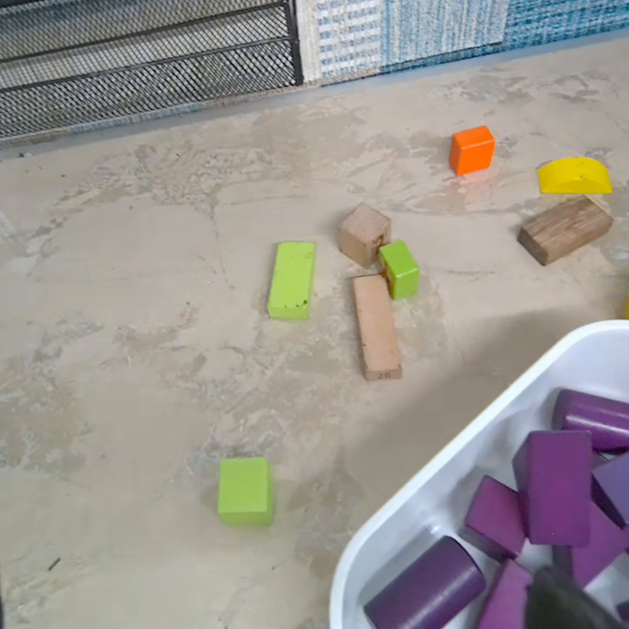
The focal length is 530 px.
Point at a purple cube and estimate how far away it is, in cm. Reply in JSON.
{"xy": [551, 465], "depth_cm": 26.8}
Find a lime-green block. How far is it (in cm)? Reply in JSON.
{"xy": [246, 491], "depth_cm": 30.8}
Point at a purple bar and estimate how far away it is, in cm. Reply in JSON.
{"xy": [441, 584], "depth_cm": 26.6}
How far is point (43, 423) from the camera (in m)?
0.386
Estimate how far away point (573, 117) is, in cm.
47.5
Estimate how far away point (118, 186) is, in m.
0.520
